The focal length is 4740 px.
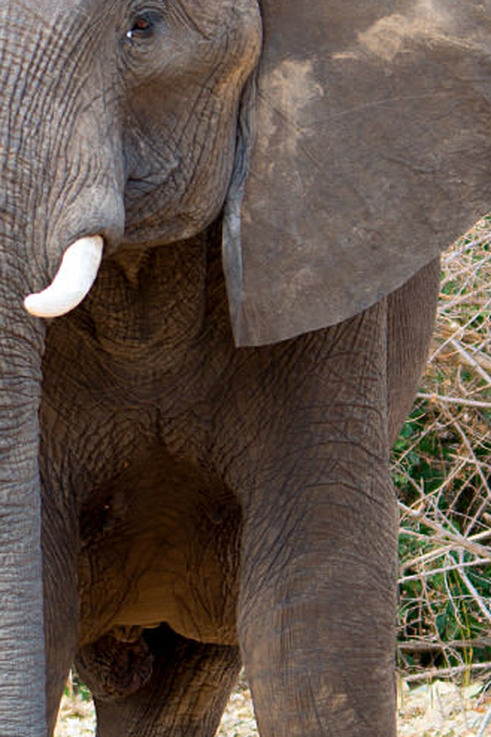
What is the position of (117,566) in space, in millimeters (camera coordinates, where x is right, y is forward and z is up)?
(-240, 8845, -369)

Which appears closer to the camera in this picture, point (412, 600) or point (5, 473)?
point (5, 473)

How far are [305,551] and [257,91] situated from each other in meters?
0.84

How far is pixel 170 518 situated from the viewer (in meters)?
8.68

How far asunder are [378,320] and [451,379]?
9636mm

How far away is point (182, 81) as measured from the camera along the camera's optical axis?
24.7ft

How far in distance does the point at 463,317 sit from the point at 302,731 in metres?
9.74

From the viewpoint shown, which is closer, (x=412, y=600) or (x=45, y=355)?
(x=45, y=355)

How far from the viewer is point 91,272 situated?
6912 mm

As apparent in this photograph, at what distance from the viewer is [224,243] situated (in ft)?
25.5

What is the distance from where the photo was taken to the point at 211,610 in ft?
29.9

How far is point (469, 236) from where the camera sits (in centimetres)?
1742

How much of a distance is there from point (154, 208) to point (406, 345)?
6.96 feet

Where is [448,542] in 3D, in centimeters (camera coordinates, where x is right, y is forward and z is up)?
(77, 1804, -66)

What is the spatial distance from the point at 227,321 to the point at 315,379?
0.64 ft

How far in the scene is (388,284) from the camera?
8.07 m

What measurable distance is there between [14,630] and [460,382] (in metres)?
10.7

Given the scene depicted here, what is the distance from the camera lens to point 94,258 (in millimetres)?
6963

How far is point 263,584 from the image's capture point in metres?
8.27

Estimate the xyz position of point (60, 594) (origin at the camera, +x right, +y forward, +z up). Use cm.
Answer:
(-32, 830, -40)
